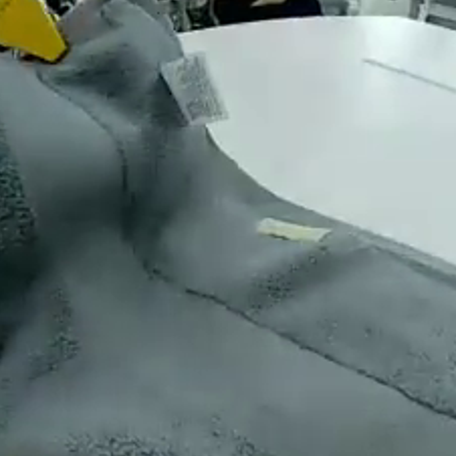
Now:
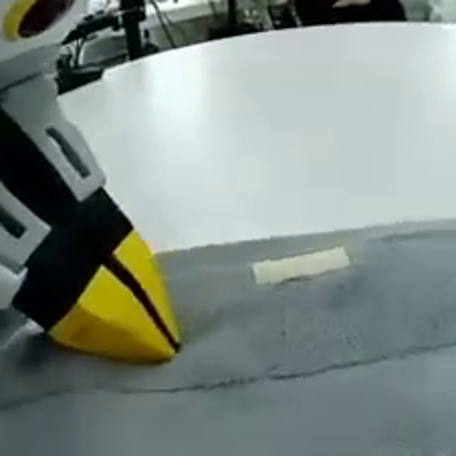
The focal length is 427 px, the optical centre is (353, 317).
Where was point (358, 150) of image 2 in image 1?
[260, 123]
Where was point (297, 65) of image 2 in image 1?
[211, 60]
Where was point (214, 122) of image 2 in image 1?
hidden
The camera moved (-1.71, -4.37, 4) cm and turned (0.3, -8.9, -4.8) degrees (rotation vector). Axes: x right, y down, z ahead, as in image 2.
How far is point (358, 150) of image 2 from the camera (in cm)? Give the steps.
In image 1: (260, 123)
Lens distortion: too large to triangulate
Depth ≈ 29.9 cm
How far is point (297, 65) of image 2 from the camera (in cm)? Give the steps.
In image 1: (211, 60)
Lens distortion: too large to triangulate
Depth ≈ 49.0 cm
